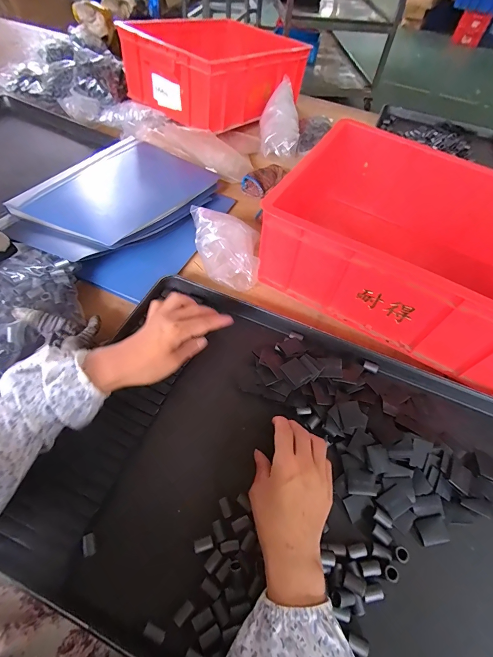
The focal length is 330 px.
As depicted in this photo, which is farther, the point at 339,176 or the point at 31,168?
the point at 31,168

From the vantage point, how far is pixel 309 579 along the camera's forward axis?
27.7cm

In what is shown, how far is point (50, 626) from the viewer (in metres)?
0.347

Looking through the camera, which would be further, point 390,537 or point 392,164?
point 392,164

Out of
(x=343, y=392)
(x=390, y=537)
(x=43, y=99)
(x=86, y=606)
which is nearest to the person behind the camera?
(x=86, y=606)

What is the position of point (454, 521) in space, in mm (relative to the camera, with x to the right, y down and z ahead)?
(232, 216, 366)

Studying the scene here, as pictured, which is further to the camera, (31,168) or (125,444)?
(31,168)

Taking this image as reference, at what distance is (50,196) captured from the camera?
568 millimetres

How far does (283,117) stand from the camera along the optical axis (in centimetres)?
74.8

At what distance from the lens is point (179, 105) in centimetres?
79.4

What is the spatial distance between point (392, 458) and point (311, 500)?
13.5cm

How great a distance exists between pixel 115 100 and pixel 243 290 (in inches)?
26.63

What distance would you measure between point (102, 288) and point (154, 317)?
195 millimetres

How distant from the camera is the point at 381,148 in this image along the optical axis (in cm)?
56.5

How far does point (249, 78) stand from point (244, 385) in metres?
0.726

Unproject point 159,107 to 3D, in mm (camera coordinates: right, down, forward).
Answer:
(-217, -552, 817)

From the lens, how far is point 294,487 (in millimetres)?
309

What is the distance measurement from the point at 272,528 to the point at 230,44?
50.01 inches

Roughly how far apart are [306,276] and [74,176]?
46.8cm

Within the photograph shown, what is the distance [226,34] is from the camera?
3.257 ft

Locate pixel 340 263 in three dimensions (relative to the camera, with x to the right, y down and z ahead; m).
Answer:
(0.126, -0.088, 0.438)

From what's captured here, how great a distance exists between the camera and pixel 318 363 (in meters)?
0.439

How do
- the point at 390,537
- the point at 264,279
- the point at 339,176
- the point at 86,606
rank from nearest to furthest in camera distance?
the point at 86,606
the point at 390,537
the point at 264,279
the point at 339,176
